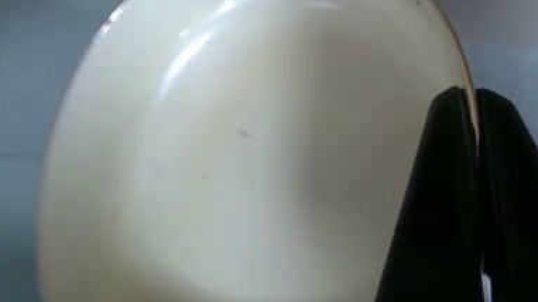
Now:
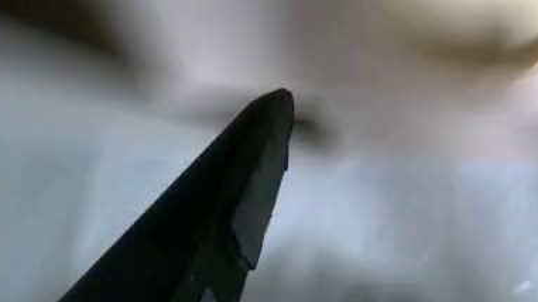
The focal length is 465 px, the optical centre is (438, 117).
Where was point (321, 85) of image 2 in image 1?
out of view
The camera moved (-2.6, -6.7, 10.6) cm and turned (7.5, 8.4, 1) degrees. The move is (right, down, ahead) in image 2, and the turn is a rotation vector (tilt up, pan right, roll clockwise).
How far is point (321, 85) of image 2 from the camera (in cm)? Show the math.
In image 1: out of view, so can't triangulate
Estimated depth ≈ 28.4 cm
